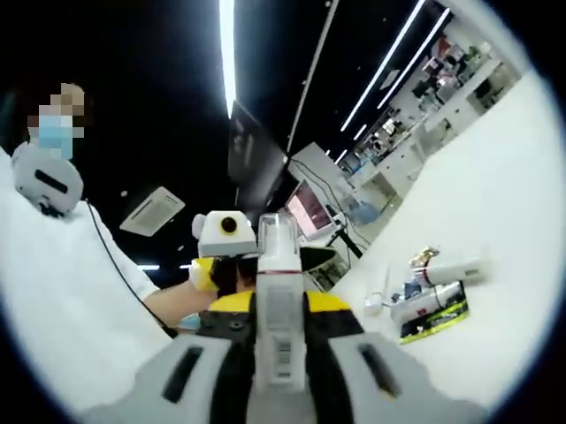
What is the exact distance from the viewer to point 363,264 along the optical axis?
22.07 inches

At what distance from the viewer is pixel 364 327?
0.286 m

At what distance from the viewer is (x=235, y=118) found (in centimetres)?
69.0

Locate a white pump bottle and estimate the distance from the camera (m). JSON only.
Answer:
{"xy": [279, 308], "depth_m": 0.095}

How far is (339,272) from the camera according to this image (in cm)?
206.0

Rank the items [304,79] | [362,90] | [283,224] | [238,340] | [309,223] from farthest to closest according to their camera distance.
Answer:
1. [362,90]
2. [304,79]
3. [309,223]
4. [283,224]
5. [238,340]

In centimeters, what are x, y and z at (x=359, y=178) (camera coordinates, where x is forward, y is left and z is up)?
(345.7, -157.0, 64.9)

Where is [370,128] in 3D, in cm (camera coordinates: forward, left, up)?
(459.5, -262.9, 242.5)

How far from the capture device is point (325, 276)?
6.287 ft

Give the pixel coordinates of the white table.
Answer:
(495,176)

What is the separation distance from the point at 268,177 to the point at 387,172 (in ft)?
8.384

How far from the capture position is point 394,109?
13.288ft

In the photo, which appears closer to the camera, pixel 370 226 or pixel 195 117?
pixel 195 117

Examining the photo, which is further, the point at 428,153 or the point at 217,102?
the point at 217,102

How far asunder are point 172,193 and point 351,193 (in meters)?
3.432

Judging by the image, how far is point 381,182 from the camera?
3418 mm

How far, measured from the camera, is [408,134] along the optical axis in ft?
12.447

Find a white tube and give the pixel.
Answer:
[454,269]

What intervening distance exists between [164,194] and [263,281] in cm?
288.0

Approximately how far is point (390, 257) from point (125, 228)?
317.6cm
